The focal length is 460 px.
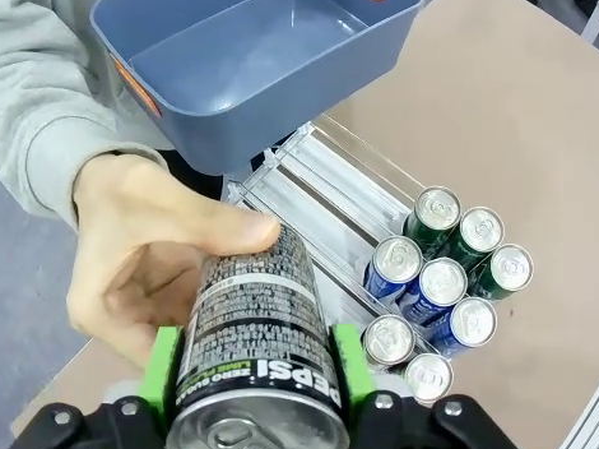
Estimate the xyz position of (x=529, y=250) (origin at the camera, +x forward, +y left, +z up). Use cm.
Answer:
(60.7, -33.2, -4.0)

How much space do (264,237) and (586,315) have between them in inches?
23.53

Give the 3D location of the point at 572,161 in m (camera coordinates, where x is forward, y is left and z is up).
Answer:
(0.651, -0.446, 0.096)

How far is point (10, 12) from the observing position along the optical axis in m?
0.321

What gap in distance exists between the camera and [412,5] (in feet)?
1.338

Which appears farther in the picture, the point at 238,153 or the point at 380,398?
the point at 238,153

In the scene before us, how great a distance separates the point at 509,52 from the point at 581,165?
0.785ft

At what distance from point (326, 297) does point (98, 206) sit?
414mm

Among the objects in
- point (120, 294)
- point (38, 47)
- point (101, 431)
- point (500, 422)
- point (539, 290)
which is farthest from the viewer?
point (539, 290)

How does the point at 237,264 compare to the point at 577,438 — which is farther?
the point at 577,438

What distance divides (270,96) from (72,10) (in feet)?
0.867

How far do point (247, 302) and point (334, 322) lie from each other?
0.464 metres

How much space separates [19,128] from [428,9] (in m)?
0.738

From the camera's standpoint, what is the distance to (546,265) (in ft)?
1.960

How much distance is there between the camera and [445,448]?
98 millimetres

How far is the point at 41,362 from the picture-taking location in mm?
1424

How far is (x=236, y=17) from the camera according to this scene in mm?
475

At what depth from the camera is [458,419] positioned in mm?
101

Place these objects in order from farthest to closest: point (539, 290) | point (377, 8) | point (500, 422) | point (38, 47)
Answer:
point (539, 290) → point (500, 422) → point (377, 8) → point (38, 47)

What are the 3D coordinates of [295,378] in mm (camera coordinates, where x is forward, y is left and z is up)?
(108, 1, -37)

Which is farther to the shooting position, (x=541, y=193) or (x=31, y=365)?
(x=31, y=365)

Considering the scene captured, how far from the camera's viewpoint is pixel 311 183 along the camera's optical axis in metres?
0.652

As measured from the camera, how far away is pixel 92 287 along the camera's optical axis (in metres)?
0.204
